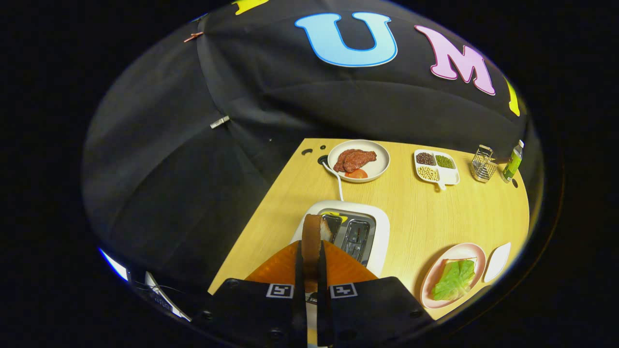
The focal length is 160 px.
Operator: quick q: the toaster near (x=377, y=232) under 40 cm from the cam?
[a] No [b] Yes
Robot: [b] Yes
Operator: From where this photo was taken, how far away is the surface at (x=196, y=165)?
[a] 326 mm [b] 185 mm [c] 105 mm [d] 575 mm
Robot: [d] 575 mm
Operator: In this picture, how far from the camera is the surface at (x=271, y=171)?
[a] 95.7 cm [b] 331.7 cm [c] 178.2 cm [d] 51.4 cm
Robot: [a] 95.7 cm
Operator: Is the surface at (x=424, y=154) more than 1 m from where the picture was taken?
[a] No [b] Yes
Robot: [a] No
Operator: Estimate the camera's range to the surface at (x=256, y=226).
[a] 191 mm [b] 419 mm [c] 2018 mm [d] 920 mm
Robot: [b] 419 mm
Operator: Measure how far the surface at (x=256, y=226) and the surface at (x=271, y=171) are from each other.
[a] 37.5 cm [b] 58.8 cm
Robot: [b] 58.8 cm
